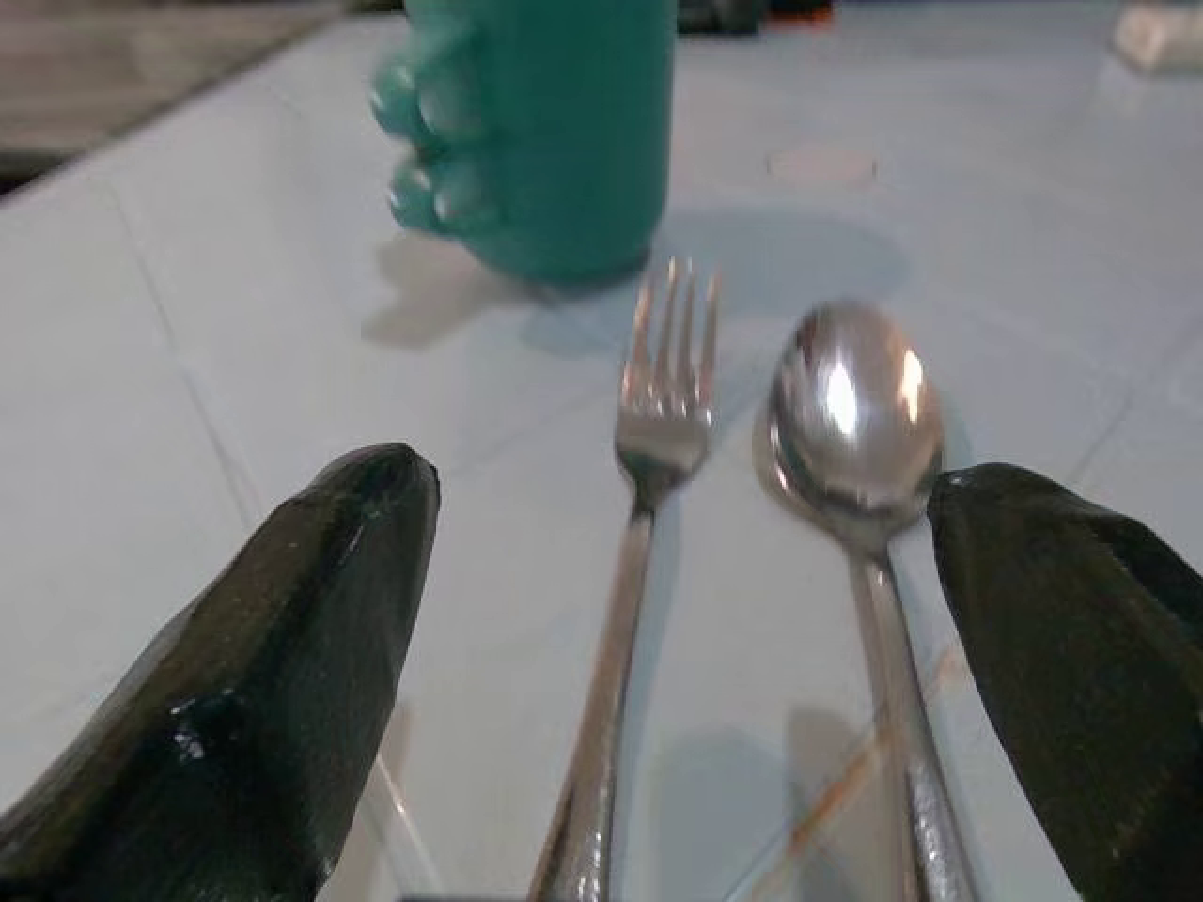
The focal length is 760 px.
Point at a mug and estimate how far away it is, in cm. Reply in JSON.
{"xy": [547, 134], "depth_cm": 21.1}
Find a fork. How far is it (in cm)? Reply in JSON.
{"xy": [647, 421], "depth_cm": 19.6}
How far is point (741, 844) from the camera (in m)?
0.12
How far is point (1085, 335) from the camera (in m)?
0.22
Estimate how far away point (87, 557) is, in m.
0.17
